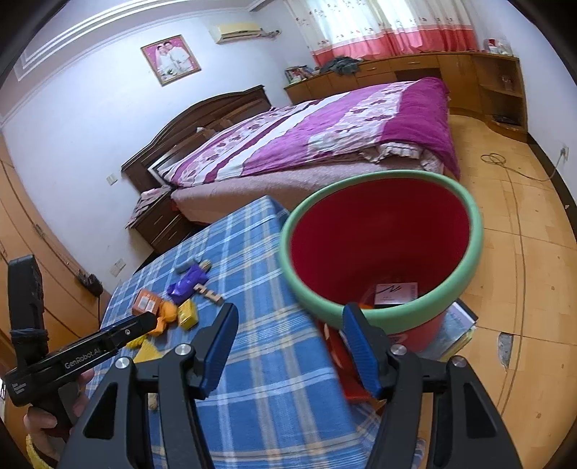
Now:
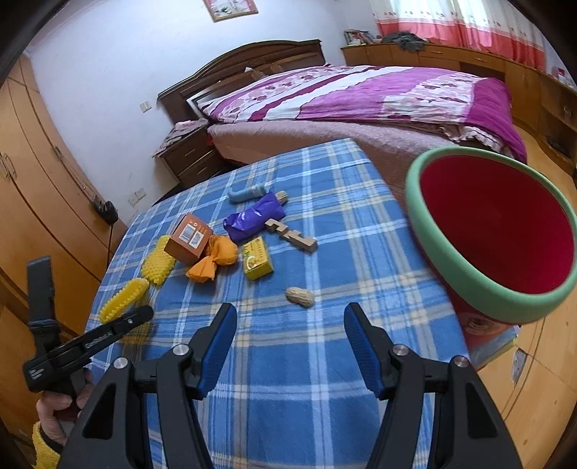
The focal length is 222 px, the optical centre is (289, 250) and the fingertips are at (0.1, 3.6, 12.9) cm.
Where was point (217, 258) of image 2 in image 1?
[165, 317]
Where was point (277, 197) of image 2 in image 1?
[202, 266]
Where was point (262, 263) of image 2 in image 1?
[188, 317]
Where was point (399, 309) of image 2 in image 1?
[272, 338]
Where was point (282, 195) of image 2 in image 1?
[206, 263]
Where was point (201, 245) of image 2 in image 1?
[154, 310]
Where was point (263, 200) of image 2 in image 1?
[191, 271]
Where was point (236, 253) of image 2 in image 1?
[175, 312]
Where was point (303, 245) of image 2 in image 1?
[214, 300]
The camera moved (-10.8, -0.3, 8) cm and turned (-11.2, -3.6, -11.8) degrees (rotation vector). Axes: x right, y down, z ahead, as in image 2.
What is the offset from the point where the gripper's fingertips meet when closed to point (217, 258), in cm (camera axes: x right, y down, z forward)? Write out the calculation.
In image 1: (165, 317)
Lens distortion: too large to triangulate
Estimated depth ≈ 24.0 cm
Right of the camera ≈ -8.0 cm
Down from the camera ≈ 0.8 cm
Offset = (right, down, depth) - fingertips = (-8.0, 0.8, 24.0) - (0.1, 3.6, 12.9) = (-8.1, -2.8, 11.1) cm
Between the fingers? no
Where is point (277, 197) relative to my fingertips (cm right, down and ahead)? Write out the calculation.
In image 1: (202, 266)
Lens distortion: too large to triangulate
Estimated depth ≈ 29.4 cm
Right of the camera ≈ -1.6 cm
Down from the camera ≈ -7.2 cm
Offset = (right, down, depth) - fingertips = (-1.6, -7.2, 29.4) - (0.1, 3.6, 12.9) = (-1.7, -10.8, 16.5) cm
Between the fingers? no
